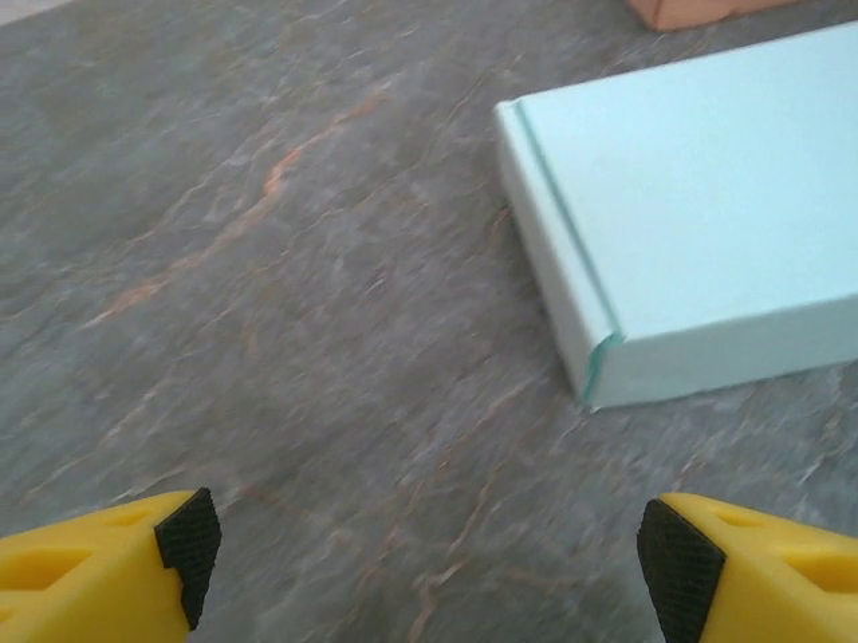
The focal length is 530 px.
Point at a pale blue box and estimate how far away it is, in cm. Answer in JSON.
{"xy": [697, 228], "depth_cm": 14.3}
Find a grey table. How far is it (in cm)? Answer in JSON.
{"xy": [268, 268], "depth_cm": 21.4}
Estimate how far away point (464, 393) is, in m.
0.17
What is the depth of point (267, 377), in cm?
18.6
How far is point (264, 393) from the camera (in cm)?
18.3
